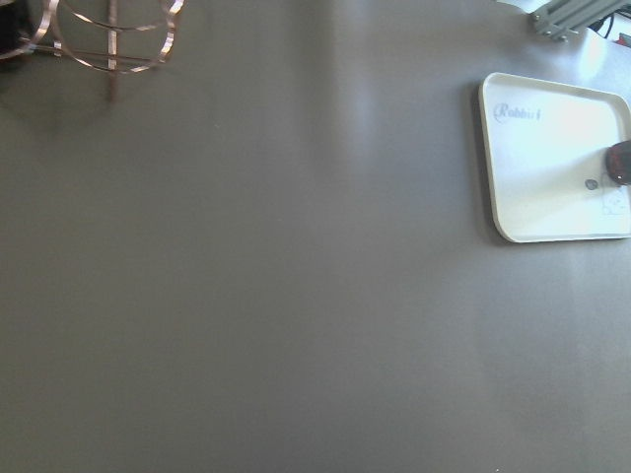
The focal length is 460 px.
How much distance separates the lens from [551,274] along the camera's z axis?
23.52 inches

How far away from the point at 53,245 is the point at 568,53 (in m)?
0.721

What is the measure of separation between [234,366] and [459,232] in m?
0.303

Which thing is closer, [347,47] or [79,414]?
[79,414]

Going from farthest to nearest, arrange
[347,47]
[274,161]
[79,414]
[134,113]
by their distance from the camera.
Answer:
[347,47] → [274,161] → [134,113] → [79,414]

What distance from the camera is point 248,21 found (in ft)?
1.524

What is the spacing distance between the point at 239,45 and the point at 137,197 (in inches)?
7.29

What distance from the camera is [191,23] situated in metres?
0.438

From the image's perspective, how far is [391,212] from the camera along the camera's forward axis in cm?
50.5

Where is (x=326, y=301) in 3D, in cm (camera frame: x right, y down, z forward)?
(1.1, 6.2, 45.6)

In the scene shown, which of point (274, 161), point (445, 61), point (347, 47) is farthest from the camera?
point (445, 61)

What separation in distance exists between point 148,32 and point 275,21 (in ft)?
0.431

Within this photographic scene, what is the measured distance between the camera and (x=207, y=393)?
0.395m

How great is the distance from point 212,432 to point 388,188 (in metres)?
0.302

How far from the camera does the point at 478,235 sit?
21.79 inches

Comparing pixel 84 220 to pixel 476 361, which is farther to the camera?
pixel 476 361

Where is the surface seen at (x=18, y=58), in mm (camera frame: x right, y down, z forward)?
(-242, -147, 370)

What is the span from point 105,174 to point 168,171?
51 mm

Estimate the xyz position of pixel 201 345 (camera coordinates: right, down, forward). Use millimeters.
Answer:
(-99, 92, 399)

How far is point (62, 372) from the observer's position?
13.87 inches

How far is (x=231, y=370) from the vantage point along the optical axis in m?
0.407

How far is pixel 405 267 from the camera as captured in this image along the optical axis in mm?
502

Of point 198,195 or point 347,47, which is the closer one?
point 198,195
